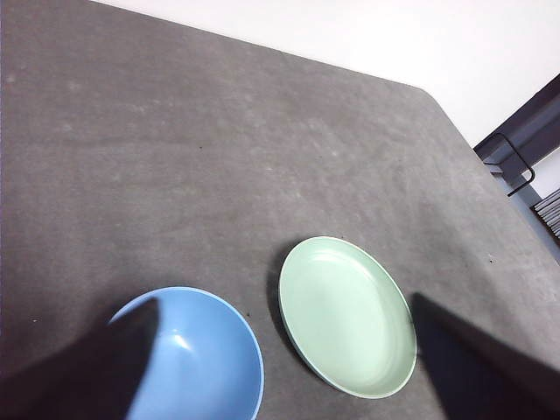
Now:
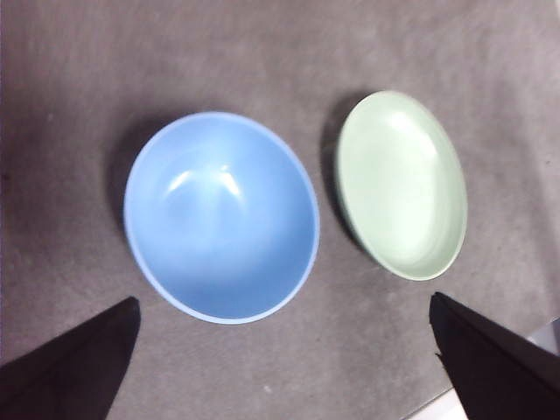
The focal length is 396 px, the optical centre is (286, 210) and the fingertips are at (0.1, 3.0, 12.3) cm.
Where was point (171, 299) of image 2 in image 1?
out of view
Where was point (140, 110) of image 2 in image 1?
[107, 299]
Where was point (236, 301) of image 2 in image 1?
out of view
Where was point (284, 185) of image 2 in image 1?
[231, 336]
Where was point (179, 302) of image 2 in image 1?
out of view
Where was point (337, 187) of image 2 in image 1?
[286, 328]
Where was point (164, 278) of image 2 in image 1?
out of view
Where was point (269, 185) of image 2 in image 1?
[218, 337]
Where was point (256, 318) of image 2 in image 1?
out of view
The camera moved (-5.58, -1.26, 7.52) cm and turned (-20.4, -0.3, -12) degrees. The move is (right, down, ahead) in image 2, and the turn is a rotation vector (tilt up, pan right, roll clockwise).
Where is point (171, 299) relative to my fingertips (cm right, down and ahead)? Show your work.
Same point in image 1: out of view, so can't triangulate
Depth by eye ≈ 22.4 cm
Right of the camera = (x - centre x) * depth / focal length = (171 - 286) * 22.4 / 396 = -6.5 cm
Down from the camera = (y - centre y) * depth / focal length = (299 - 210) * 22.4 / 396 = 5.0 cm
From the fingertips = (right, down, depth) - fingertips = (-6.5, 5.0, 22.4) - (0.1, 3.0, 12.3) = (-6.6, 2.0, 10.1) cm
If I closed now, would that point be between the fingertips? no
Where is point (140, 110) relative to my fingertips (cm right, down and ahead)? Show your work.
Same point in image 1: (107, 299)
Lens distortion: small
Without the rotation = (107, 299) rotated by (20.4, 0.3, 12) degrees = (110, 118)
Disparity in x = 110 - 140 = -30 px
Pixels from centre = 110 - 286 = -176 px
Depth = (focal length * move right - pixels from centre * move ahead) / disparity = (396 * (-5.58) - (-176) * 7.52) / (-30) = (-2209.68 - (-1323.52)) / (-30) = -886.16 / (-30) = 29.5 cm
Right of the camera = (x - centre x) * depth / focal length = (140 - 286) * 29.5 / 396 = -10.9 cm
Down from the camera = (y - centre y) * depth / focal length = (110 - 210) * 29.5 / 396 = -7.4 cm
From the fingertips = (right, down, depth) - fingertips = (-10.9, -7.4, 29.5) - (0.1, 3.0, 12.3) = (-11.0, -10.4, 17.2) cm
If I closed now, would that point be between the fingertips? no
